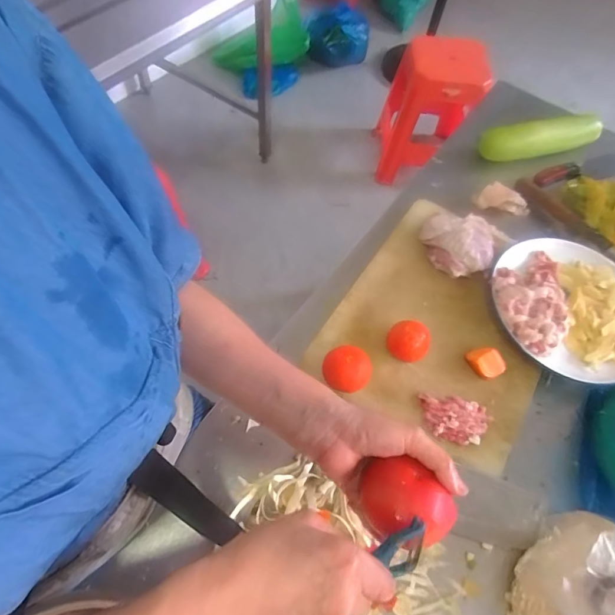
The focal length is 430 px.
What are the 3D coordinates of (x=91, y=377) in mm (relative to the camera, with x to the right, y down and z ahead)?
(-121, 39, 237)

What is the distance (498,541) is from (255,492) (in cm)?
30.5

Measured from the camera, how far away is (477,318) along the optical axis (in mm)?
653

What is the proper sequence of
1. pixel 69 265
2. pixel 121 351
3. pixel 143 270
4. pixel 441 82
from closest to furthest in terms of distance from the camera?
pixel 69 265 < pixel 121 351 < pixel 143 270 < pixel 441 82

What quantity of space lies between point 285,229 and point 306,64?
37.10 inches

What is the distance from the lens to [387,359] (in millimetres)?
606

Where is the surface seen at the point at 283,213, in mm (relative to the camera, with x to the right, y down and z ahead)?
(-106, -414, 1867)

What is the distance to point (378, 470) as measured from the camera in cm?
35.9

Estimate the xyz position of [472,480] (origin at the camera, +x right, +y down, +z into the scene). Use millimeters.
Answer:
(209, 219, 536)

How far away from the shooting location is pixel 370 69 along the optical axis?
2.303 metres

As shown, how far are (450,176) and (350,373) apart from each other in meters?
0.377

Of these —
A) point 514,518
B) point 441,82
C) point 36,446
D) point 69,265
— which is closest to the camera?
point 36,446

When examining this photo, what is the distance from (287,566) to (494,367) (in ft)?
1.401

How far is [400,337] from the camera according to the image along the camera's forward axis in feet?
1.911

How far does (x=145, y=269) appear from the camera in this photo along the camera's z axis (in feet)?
0.990

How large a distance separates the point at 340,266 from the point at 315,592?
157.7 centimetres

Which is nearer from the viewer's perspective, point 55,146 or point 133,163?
point 55,146

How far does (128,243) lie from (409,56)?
1691mm

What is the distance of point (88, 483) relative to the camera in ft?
0.798

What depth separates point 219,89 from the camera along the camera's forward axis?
182.2 cm

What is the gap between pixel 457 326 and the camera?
649 millimetres

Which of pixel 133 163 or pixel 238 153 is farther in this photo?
pixel 238 153
